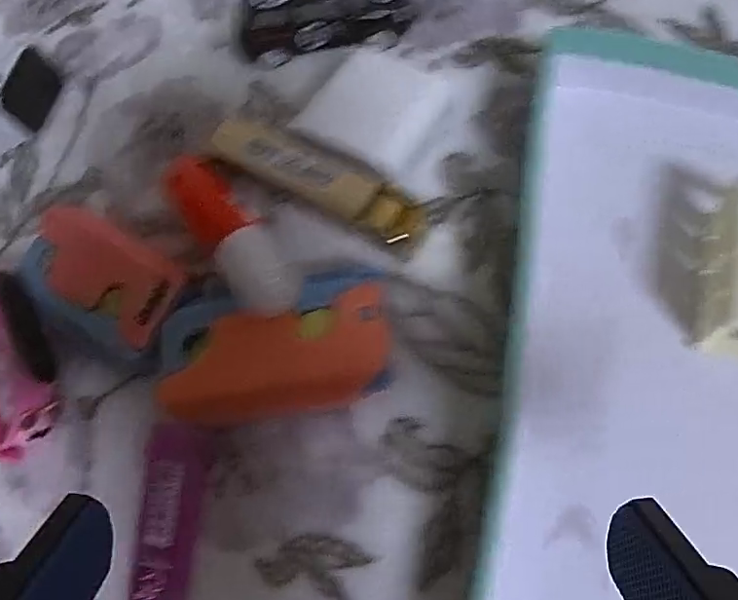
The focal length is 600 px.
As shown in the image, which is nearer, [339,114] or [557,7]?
[339,114]

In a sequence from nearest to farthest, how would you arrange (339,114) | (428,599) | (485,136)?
1. (428,599)
2. (339,114)
3. (485,136)

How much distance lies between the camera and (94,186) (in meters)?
0.223

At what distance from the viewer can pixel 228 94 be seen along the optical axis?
0.229 m

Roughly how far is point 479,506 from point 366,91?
13.6 cm

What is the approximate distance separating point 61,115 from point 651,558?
275mm

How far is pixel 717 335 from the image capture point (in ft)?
0.519

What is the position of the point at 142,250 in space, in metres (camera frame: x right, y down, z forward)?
(-0.075, -0.017, 0.189)

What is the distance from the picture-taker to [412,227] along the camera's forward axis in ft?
0.589

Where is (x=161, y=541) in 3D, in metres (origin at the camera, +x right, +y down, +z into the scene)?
(-0.063, 0.073, 0.164)

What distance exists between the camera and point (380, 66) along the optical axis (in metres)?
0.193

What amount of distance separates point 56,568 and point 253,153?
0.483 ft

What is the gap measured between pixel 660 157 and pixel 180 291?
0.172 metres

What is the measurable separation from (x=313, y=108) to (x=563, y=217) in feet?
0.294

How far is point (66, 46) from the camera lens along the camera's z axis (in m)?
0.257

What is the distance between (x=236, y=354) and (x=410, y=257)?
2.56 inches

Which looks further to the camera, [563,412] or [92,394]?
[92,394]

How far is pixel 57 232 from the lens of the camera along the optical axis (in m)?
0.195

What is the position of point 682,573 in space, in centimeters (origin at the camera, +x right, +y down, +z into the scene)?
(4.9, 4.2, 7.7)

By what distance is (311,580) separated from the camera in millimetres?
165

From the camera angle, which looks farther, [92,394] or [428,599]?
[92,394]

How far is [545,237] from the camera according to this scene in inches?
7.48

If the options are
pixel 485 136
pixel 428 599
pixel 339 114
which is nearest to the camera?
pixel 428 599
